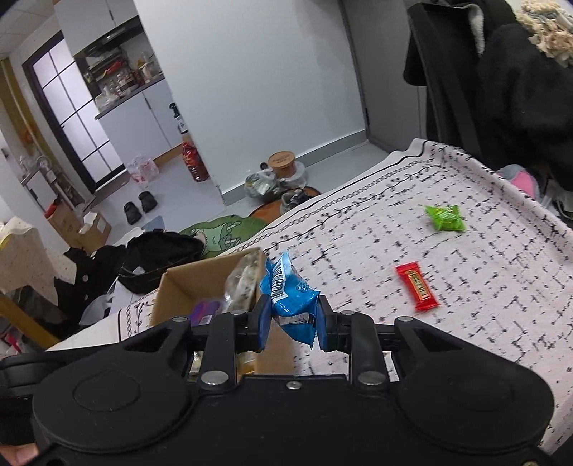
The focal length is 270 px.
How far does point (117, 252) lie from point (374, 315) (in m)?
1.43

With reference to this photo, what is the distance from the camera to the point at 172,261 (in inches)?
39.65

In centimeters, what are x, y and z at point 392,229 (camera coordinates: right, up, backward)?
(14.3, 0.9, -37.3)

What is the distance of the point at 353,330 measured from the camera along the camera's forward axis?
8.5 cm

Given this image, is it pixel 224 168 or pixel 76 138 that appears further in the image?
pixel 76 138

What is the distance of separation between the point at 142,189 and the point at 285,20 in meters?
1.71

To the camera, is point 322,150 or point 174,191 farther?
point 174,191

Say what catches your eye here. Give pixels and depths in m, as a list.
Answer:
- green candy (444,218): 0.331 m
- blue packet (288,294): 0.130 m
- red bar (417,287): 0.294 m

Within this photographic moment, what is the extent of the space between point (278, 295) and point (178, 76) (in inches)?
47.90

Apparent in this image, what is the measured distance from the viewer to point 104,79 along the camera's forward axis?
179.3 centimetres

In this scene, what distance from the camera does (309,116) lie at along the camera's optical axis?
1313mm

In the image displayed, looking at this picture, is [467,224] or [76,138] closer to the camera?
[467,224]

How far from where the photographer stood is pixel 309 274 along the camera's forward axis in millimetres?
381

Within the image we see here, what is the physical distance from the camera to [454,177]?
1.337 ft

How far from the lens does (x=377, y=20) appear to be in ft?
2.75

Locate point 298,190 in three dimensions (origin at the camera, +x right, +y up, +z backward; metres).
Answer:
(0.017, 0.178, -1.056)

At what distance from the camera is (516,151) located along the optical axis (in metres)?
0.32

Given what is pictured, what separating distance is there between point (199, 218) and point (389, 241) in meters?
1.23
